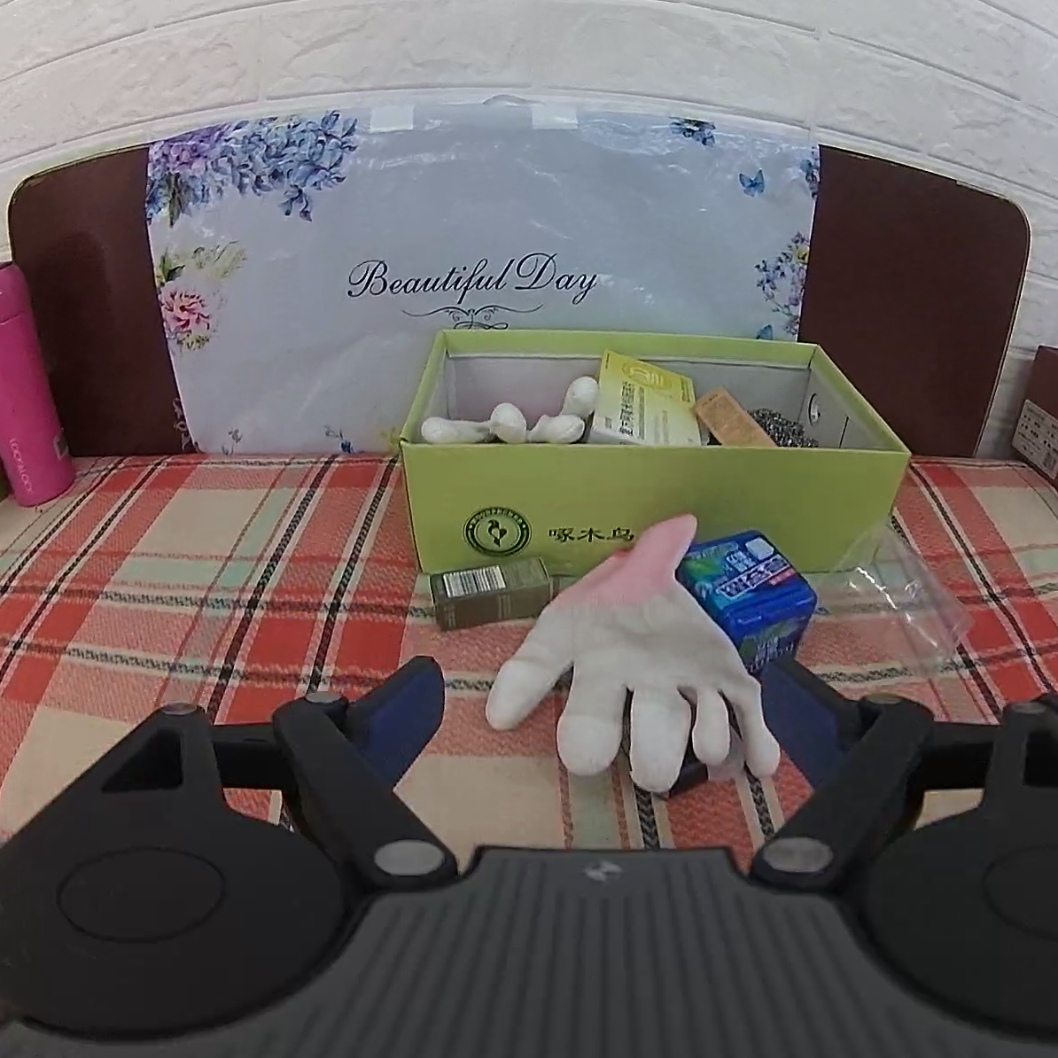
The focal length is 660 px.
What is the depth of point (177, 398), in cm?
44.4
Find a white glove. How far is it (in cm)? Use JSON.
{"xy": [628, 632], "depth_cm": 29.4}
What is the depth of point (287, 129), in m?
0.35
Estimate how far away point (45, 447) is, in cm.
38.9
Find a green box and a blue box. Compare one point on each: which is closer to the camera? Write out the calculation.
Green box: pixel (559, 503), depth ≈ 34.3 cm
Blue box: pixel (742, 579), depth ≈ 30.4 cm
Compare the depths: 30.4 < 34.3
Closer to the camera: blue box
